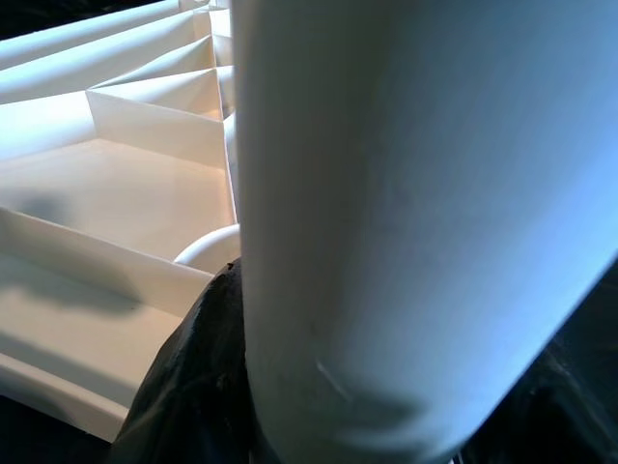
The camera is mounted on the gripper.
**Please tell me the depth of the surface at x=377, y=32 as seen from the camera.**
4.0 cm

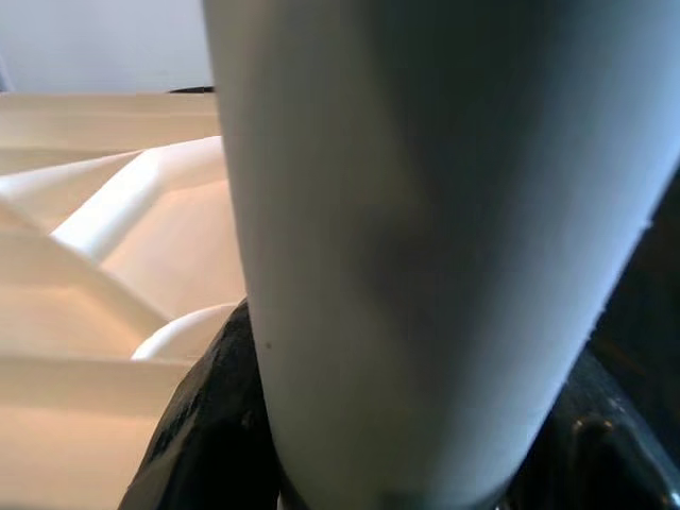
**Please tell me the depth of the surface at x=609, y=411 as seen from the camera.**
5.7 cm

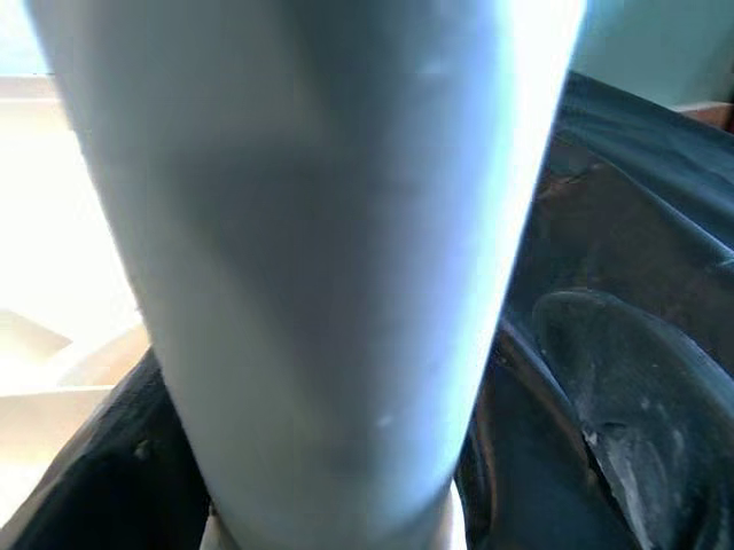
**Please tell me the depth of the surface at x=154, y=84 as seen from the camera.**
3.9 cm

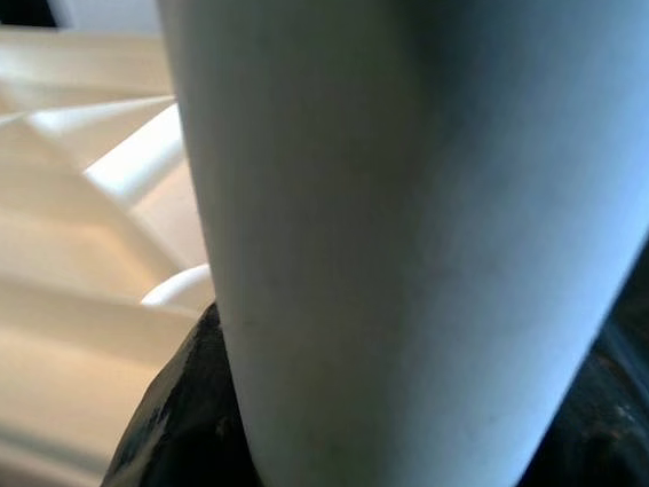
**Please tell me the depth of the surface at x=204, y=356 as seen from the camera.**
6.4 cm

